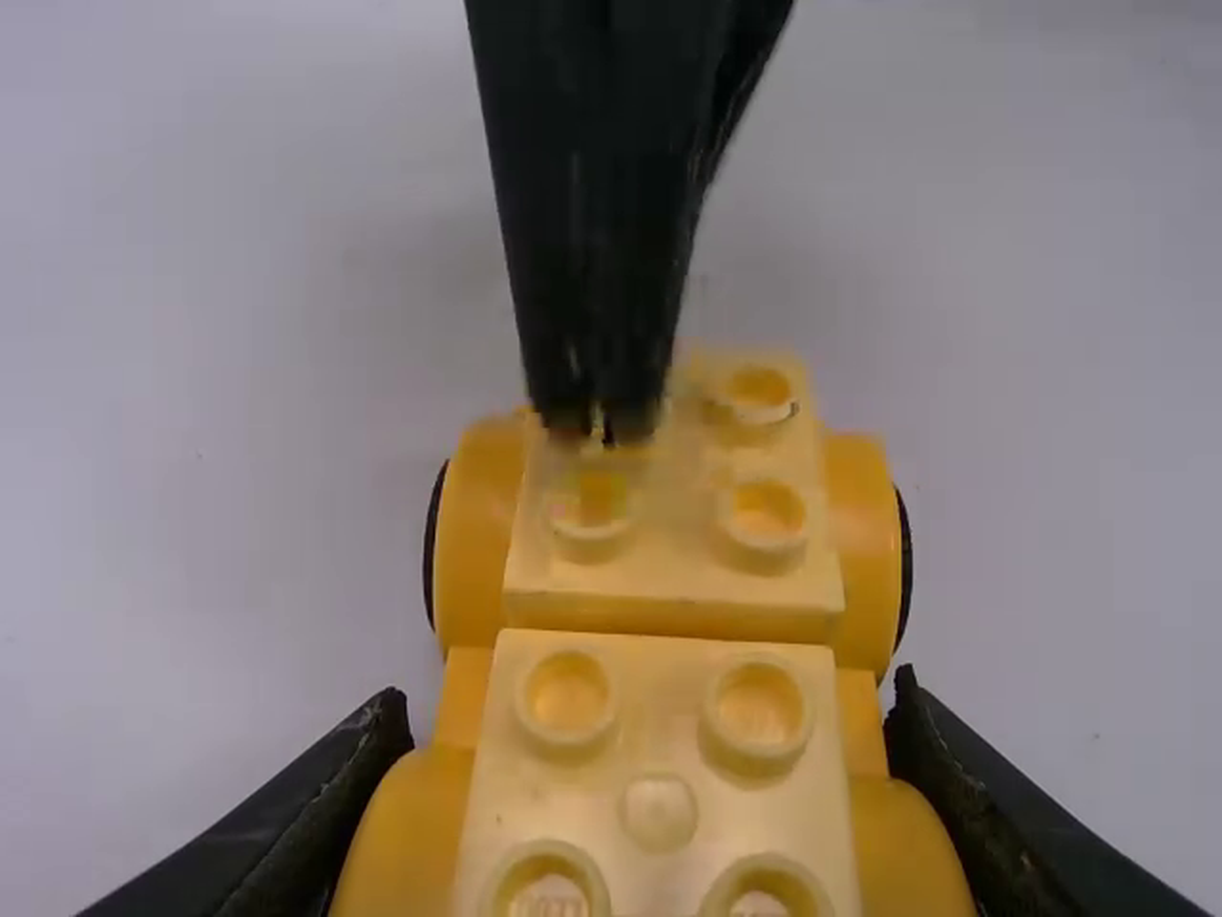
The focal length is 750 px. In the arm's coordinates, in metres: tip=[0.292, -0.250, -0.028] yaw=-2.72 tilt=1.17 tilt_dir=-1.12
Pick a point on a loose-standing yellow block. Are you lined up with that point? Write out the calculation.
Loose-standing yellow block: at (659, 778)
Going straight down, the gripper lands at: (631, 736)
Gap right in the image ≈ 0.004 m
Gap up in the image ≈ -0.015 m
Image right, in the arm's axes = (cos(yaw), sin(yaw)) = (cos(-2.72), sin(-2.72)) = (-0.912, -0.409)
Image up, in the arm's axes = (-sin(yaw), cos(yaw)) = (0.409, -0.912)
Move = gap right * image right + gap up * image up = 0.004 * (-0.912, -0.409) + (-0.015) * (0.409, -0.912) = (-0.010, 0.012) m
Target = tip + move = (0.292, -0.250) + (-0.010, 0.012) = (0.282, -0.238) m
Length of the move = sqrt((-0.010)^2 + 0.012^2) = 0.016 m
Lined up (within 0.02 m)? 0.016 < 0.02, so yes
